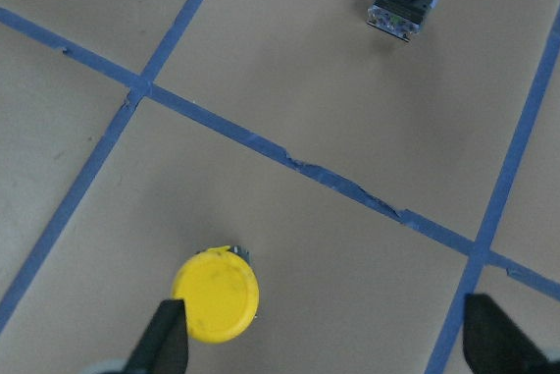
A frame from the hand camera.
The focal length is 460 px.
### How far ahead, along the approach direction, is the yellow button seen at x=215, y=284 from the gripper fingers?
4.0 cm

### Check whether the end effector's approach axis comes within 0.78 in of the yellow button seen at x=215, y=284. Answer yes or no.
no

